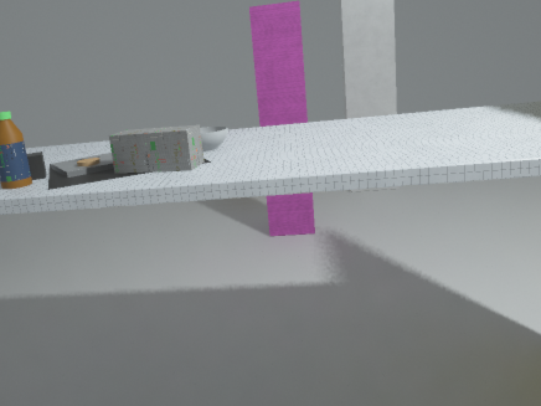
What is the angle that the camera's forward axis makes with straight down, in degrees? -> 74
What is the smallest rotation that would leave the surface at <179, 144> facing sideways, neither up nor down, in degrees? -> 0
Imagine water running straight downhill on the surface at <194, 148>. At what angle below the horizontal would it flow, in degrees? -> 89
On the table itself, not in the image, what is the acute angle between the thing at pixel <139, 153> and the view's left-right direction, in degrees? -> 12
